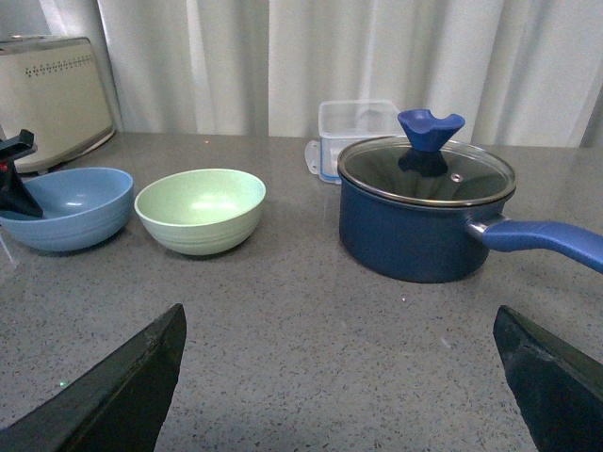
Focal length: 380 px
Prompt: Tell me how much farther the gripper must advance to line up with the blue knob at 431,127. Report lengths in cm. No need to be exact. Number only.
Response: 26

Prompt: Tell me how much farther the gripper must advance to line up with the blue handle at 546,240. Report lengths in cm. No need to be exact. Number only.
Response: 14

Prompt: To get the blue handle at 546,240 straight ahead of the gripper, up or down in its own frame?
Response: down

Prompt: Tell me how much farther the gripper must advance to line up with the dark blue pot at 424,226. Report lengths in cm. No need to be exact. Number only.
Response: 20

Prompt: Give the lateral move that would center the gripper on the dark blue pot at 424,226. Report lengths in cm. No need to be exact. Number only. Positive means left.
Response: -9

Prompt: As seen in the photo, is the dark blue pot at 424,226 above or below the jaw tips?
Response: above

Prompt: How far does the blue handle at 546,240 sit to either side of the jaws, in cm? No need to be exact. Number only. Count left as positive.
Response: -16

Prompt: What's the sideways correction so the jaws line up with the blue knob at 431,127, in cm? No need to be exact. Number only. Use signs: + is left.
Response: -11

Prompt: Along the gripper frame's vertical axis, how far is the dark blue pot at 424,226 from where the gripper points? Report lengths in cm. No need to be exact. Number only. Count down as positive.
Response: 8

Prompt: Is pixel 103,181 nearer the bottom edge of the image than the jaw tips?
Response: no

